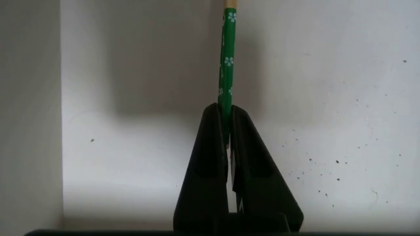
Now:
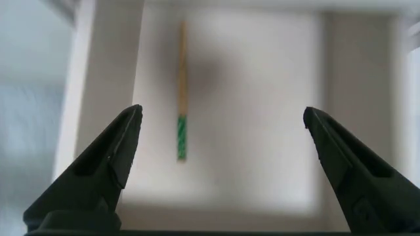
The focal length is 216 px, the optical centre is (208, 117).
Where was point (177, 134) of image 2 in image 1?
[192, 58]
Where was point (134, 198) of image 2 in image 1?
[90, 194]
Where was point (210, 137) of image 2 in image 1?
[276, 74]
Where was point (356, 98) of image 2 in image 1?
out of view
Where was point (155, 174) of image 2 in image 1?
[134, 150]
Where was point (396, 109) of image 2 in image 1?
out of view
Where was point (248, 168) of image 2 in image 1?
[340, 147]
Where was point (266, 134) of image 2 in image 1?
[408, 77]
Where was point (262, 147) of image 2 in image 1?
[386, 107]
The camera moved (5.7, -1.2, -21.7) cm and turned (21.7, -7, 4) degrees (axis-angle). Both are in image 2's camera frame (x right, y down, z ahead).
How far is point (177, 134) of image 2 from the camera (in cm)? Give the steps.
Match in image 1: (192, 58)
Lens distortion: small
Without the rotation = (192, 58) rotated by (-21.7, 7, -4) degrees = (218, 142)
Shift in x = 218 - 177 = 41 px
Pixels from centre = 218 - 208 = 10 px
Depth = (focal length × move right - pixels from centre × move ahead) / shift = (216 × 5.7 - 10 × (-21.7)) / 41 = (1231.2 - (-217)) / 41 = 1448.2 / 41 = 35.3 cm
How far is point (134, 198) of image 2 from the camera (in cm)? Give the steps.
Match in image 1: (90, 194)
Lens distortion: small
Without the rotation = (90, 194) rotated by (-21.7, 7, -4) degrees = (108, 307)
Shift in y = 307 - 198 = 109 px
Pixels from centre = 307 - 117 = 190 px
Depth = (focal length × move down - pixels from centre × move ahead) / shift = (216 × (-1.2) - 190 × (-21.7)) / 109 = (-259.2 - (-4123)) / 109 = 3863.8 / 109 = 35.4 cm
